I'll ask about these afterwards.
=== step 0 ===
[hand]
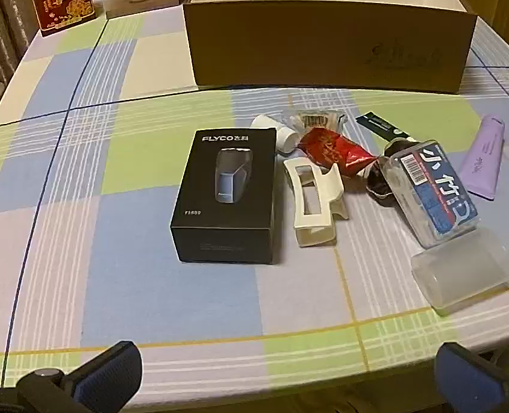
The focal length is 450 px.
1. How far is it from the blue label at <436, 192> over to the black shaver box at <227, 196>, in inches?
6.8in
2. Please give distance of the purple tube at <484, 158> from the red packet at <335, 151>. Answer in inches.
6.5in
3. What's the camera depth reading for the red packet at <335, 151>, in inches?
15.2in
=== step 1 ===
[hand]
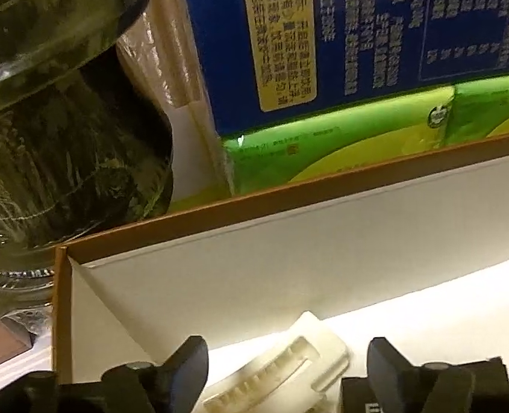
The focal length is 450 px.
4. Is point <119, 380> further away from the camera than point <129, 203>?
no
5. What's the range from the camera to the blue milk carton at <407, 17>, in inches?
7.3in
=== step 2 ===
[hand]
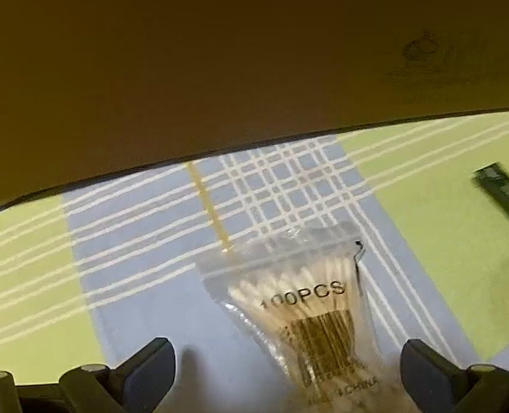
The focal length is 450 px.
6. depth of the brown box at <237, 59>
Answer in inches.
6.8in
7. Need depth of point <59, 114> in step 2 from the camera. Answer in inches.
6.7in
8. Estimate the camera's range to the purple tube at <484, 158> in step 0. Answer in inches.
16.3in
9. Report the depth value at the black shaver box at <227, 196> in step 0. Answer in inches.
14.2in
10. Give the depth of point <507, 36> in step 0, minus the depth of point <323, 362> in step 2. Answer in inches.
35.1in
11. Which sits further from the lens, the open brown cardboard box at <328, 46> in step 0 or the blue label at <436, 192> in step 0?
the open brown cardboard box
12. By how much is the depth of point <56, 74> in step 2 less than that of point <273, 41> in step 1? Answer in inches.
1.1in
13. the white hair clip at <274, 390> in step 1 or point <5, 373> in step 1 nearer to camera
the white hair clip at <274, 390> in step 1
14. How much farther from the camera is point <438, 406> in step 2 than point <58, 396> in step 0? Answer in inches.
0.9in
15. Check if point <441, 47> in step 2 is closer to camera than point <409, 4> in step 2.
no
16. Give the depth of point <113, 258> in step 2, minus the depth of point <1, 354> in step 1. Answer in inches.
-1.7in
